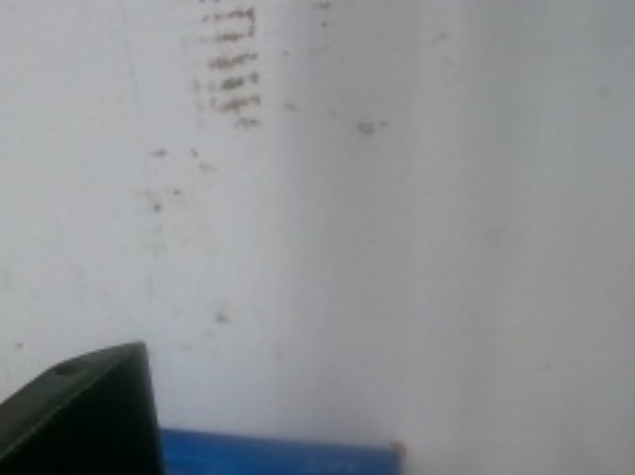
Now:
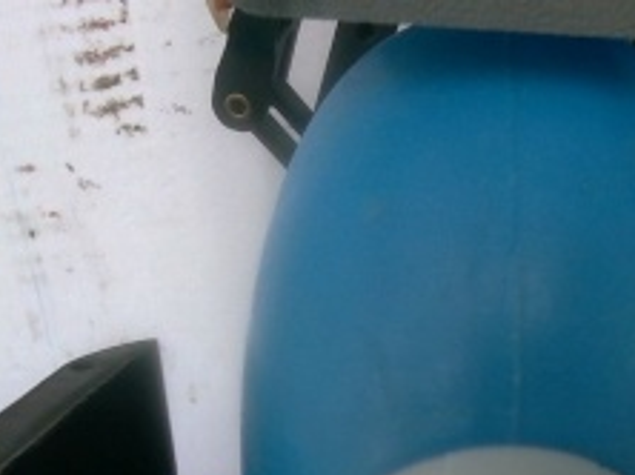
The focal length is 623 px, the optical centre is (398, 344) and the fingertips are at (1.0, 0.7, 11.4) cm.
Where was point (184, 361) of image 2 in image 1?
[274, 324]
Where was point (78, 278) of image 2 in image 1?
[191, 248]
